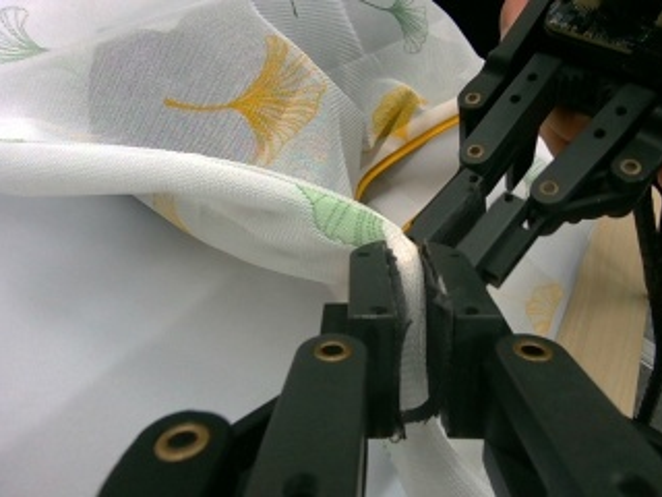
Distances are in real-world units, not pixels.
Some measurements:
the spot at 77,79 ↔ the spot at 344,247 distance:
14.6 cm
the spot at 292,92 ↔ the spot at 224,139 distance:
3.6 cm
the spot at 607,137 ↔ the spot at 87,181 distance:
16.0 cm
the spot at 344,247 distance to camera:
12.6 cm
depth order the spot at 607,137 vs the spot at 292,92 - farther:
The spot at 292,92
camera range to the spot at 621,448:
4.8 cm
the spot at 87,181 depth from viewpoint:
12.0 cm
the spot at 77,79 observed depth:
19.4 cm
